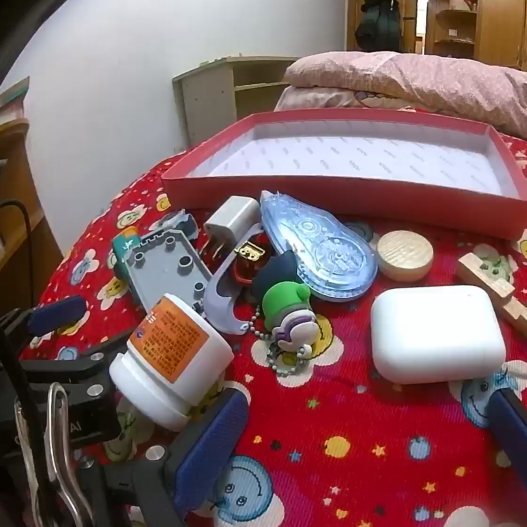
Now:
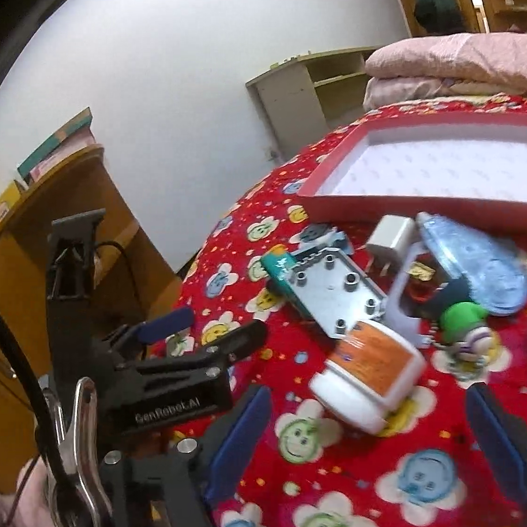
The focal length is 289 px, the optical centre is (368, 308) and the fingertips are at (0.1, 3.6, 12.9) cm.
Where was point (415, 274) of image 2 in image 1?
[244, 253]
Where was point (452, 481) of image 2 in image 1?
[267, 498]
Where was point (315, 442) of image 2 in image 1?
[130, 438]
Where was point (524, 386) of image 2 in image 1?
[360, 384]
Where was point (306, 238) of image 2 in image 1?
[160, 223]
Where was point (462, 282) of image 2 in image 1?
[287, 260]
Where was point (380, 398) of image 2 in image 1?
[168, 384]
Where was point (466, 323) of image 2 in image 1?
[285, 306]
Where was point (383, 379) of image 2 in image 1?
[169, 360]
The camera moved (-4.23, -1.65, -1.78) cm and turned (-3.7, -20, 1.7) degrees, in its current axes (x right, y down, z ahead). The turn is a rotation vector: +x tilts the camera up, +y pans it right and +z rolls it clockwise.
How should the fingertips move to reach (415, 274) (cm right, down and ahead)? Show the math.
Match in image 1: (244, 253)
Lens distortion: too large to triangulate
Estimated depth ≈ 16.6 cm
Right of the camera = (x - centre x) × depth / focal length = (415 - 368) × 16.6 / 289 = 2.7 cm
Down from the camera = (y - centre y) × depth / focal length = (274 - 308) × 16.6 / 289 = -2.0 cm
From the fingertips = (right, down, depth) - fingertips = (2.7, -2.0, 16.6) - (0.1, 3.6, 12.9) = (2.6, -5.6, 3.7) cm
Would the fingertips close on that exact spot? no
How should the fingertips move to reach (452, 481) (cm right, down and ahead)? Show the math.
Match in image 1: (267, 498)
Lens distortion: too large to triangulate
Estimated depth ≈ 11.2 cm
Right of the camera ≈ 3.9 cm
Down from the camera ≈ 8.0 cm
From the fingertips = (right, down, depth) - fingertips = (3.9, 8.0, 11.2) - (0.1, 3.6, 12.9) = (3.8, 4.4, -1.7) cm
Would the fingertips close on that exact spot? no
